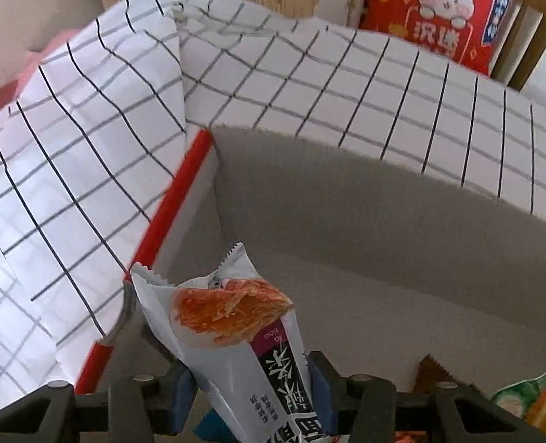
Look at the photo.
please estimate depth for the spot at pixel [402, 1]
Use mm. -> 727 mm
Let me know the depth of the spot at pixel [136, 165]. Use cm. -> 31.0 cm
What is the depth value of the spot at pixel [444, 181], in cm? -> 17.9 cm
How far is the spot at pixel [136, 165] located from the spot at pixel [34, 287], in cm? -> 13.0 cm
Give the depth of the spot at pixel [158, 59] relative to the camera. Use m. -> 0.336 m
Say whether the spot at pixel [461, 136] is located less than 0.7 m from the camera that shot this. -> yes
